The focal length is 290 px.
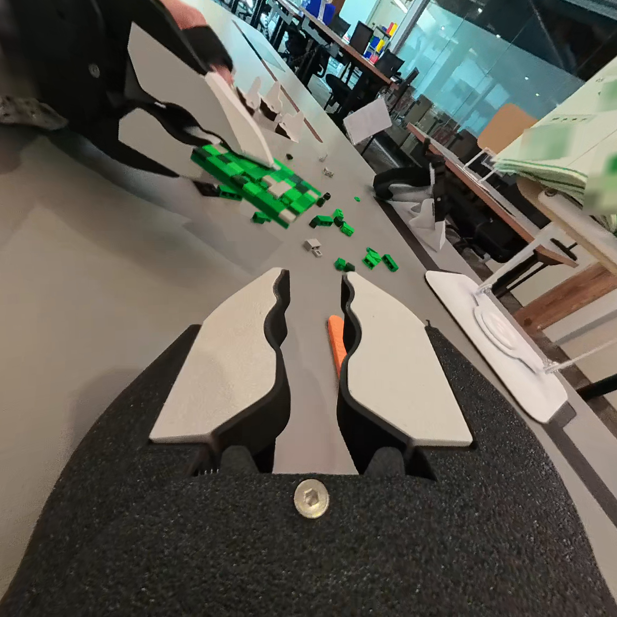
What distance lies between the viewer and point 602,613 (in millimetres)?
42

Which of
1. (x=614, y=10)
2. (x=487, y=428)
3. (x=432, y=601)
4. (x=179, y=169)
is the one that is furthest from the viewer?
(x=614, y=10)

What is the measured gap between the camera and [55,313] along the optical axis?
14.7cm

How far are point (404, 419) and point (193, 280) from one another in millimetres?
174

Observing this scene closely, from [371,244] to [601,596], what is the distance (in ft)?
1.224

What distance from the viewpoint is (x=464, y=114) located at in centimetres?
392.8

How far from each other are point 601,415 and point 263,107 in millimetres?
3491

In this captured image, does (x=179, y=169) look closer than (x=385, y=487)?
No

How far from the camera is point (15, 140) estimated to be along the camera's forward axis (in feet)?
0.645

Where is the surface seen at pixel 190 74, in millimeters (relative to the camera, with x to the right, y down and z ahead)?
(-62, -125, 152)

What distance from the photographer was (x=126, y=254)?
188 mm

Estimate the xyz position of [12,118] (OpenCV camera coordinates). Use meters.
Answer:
(-0.197, -0.128, 0.194)

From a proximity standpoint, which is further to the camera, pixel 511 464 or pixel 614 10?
pixel 614 10

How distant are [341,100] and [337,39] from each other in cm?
72.2

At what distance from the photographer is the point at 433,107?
14.022ft

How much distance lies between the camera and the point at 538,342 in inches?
111.45

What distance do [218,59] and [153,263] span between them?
0.440 ft

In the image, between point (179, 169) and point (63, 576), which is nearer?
point (63, 576)

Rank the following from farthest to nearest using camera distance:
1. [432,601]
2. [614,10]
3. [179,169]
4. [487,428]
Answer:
[614,10], [179,169], [487,428], [432,601]

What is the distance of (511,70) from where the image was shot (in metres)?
3.447

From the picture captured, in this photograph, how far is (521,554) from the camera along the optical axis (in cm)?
4.5

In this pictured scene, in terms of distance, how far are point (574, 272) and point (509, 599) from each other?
12.503 ft

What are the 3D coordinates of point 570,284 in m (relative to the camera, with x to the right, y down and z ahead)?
(1.762, -0.167, 1.927)
